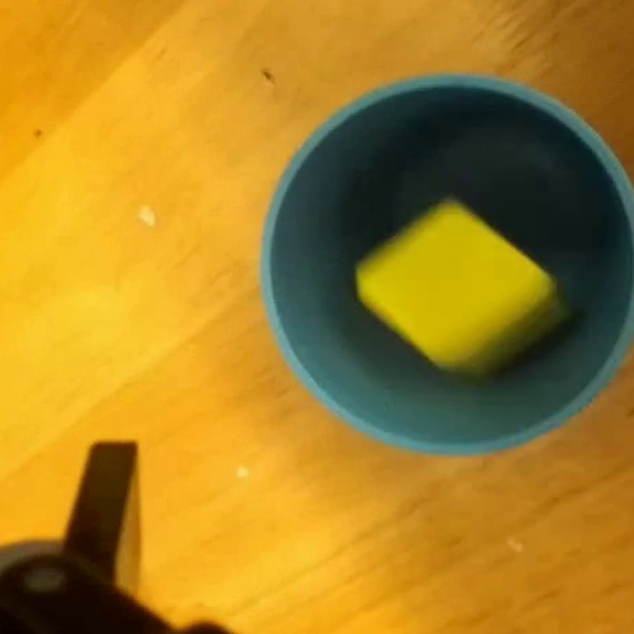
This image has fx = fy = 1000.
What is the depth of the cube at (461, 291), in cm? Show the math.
Actual size ≈ 3.3 cm
Edges: (414, 347), (506, 239)
Apparent size = √((506 − 414)² + (347 − 239)²) = 142 px
Distance from the camera = focal length × actual size / apparent size = 1000 × 3.3 / 142 = 23.2 cm
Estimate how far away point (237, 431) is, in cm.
32.8
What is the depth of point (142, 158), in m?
0.311
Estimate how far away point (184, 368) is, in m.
0.328
